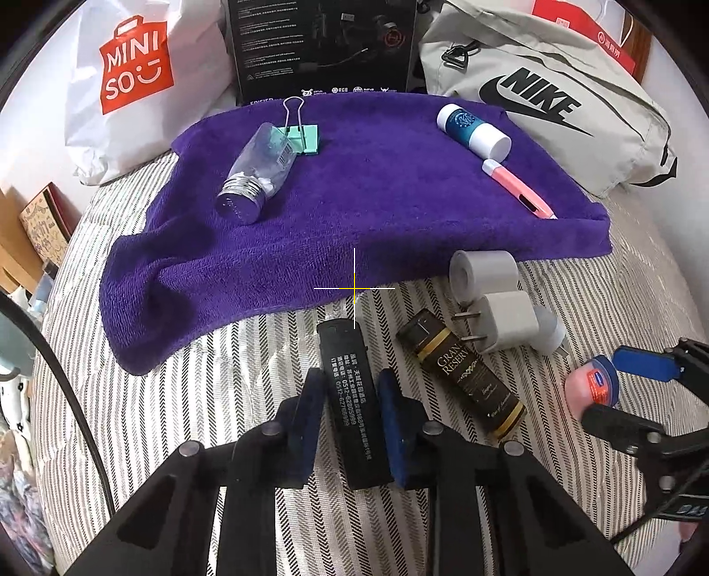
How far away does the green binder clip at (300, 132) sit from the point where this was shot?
Around 19.2 cm.

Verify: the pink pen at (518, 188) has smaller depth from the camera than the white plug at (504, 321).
No.

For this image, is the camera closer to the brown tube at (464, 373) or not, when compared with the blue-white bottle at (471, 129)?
Yes.

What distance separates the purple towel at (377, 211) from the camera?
Estimated at 17.2 cm.

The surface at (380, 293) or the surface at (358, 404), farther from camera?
Farther: the surface at (380, 293)

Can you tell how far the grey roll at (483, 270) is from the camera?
Roughly 12.5 cm from the viewpoint.

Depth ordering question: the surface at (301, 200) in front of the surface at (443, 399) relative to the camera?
No.

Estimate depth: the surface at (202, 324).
13.3 cm.

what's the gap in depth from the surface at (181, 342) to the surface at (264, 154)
My estimate is 3.2 cm.

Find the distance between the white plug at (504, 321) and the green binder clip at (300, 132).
My estimate is 20.8 cm.

